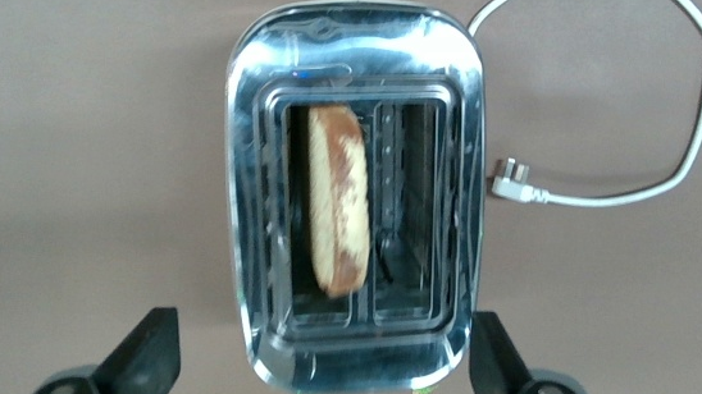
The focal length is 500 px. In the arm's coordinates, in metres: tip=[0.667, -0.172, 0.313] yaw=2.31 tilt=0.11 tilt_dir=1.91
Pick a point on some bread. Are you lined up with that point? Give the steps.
Bread: at (340, 221)
Going straight down, the gripper lands at: (319, 221)
Offset right in the image ≈ 0.010 m
Offset up in the image ≈ 0.005 m
Image right, in the arm's axes = (cos(yaw), sin(yaw)) = (cos(2.31), sin(2.31)) = (-0.674, 0.739)
Image up, in the arm's axes = (-sin(yaw), cos(yaw)) = (-0.739, -0.674)
Move = offset right · image right + offset up · image up = 0.010 · (-0.674, 0.739) + 0.005 · (-0.739, -0.674) = (-0.010, 0.004) m
Target = tip + move = (0.667, -0.172) + (-0.010, 0.004) = (0.657, -0.168) m
Distance to move = √((-0.010)² + 0.004²) = 0.011 m
Lined up (within 0.02 m)? 0.011 < 0.02, so yes
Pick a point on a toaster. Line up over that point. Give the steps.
Toaster: at (397, 62)
Going straight down, the gripper lands at: (319, 221)
Offset right in the image ≈ 0.047 m
Offset up in the image ≈ 0.084 m
Image right, in the arm's axes = (cos(yaw), sin(yaw)) = (cos(2.31), sin(2.31)) = (-0.674, 0.739)
Image up, in the arm's axes = (-sin(yaw), cos(yaw)) = (-0.739, -0.674)
Move = offset right · image right + offset up · image up = 0.047 · (-0.674, 0.739) + 0.084 · (-0.739, -0.674) = (-0.094, -0.022) m
Target = tip + move = (0.667, -0.172) + (-0.094, -0.022) = (0.573, -0.194) m
Distance to move = √((-0.094)² + (-0.022)²) = 0.097 m
Lined up to begin with (within 0.02 m)? 0.097 ≥ 0.02, so no
